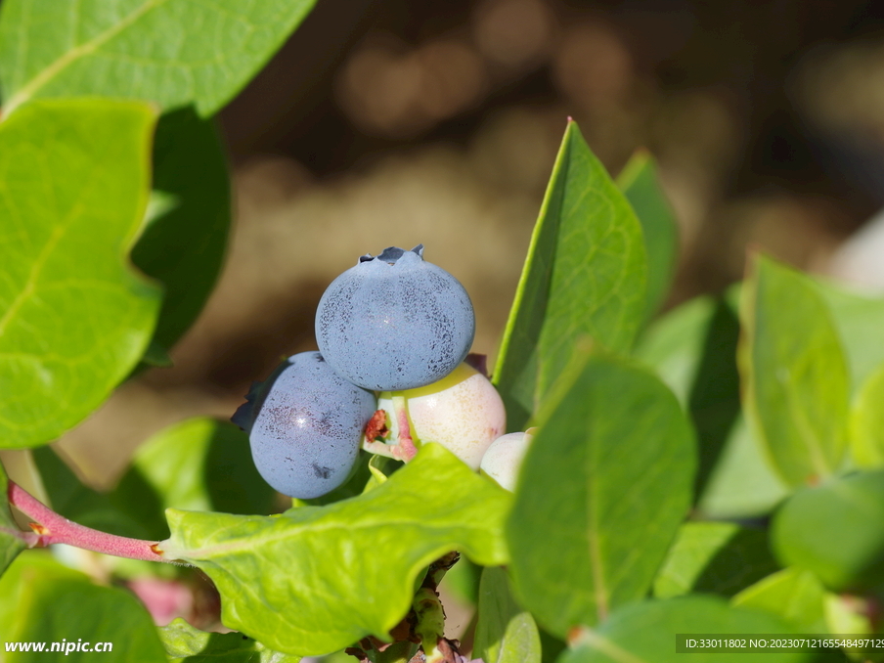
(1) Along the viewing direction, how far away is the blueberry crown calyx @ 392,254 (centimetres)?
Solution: roughly 10.6 centimetres
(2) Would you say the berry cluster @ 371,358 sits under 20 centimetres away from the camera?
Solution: yep
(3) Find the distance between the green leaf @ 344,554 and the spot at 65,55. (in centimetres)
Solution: roughly 6.4 centimetres
